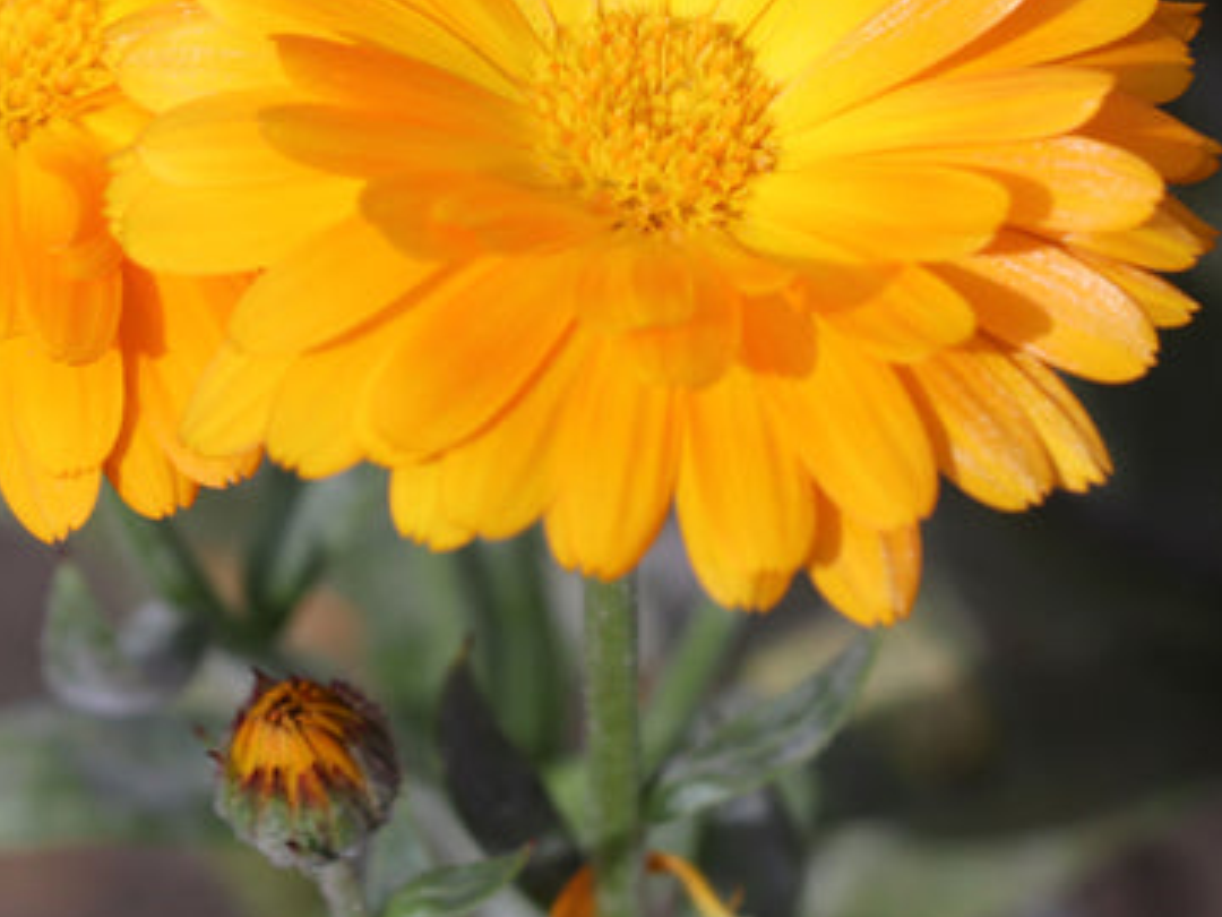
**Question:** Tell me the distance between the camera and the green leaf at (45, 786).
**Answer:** Approximately 0.258 m

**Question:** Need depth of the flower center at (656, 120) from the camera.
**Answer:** Approximately 0.217 m

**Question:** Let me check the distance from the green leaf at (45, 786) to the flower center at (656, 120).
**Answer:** Approximately 0.073 m

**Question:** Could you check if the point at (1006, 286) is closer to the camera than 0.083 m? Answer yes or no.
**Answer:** No

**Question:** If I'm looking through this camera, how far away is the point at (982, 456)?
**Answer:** Approximately 0.193 m

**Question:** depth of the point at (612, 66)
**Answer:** Approximately 0.220 m

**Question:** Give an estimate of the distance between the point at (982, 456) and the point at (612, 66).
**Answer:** Approximately 0.038 m

